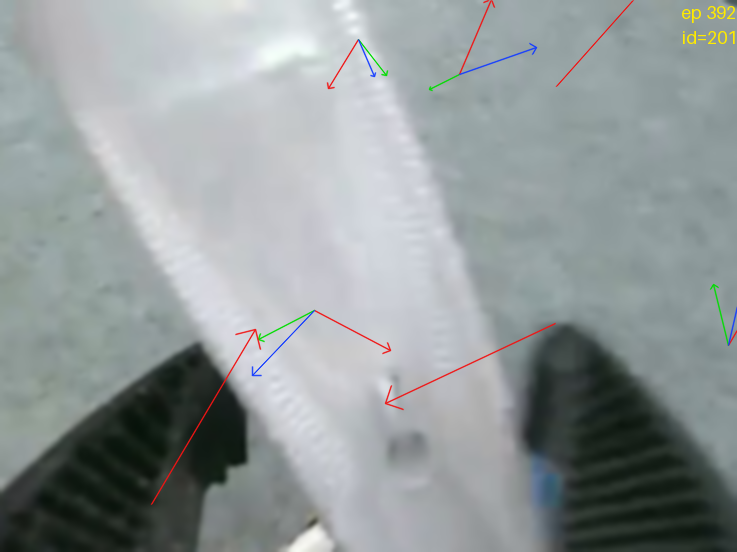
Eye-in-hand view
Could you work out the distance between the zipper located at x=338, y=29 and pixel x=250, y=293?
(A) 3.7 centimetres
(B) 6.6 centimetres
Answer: (A)
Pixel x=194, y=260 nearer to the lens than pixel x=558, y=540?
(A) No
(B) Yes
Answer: (A)
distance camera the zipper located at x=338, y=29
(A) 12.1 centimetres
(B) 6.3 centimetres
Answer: (A)
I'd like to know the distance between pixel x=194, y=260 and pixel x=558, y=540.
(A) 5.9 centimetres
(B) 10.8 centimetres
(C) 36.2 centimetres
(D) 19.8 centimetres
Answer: (A)
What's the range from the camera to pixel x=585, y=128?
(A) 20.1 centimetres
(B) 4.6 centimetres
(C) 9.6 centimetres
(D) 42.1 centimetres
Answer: (D)
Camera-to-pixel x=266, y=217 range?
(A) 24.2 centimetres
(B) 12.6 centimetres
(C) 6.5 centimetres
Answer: (B)
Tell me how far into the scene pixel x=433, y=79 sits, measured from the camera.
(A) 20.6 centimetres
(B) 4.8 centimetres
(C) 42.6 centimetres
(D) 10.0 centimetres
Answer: (C)
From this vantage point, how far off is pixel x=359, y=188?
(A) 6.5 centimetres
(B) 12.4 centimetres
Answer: (B)
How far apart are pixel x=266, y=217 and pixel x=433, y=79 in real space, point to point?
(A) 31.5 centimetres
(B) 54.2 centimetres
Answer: (A)
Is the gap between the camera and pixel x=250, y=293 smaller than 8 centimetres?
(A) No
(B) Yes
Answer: (A)
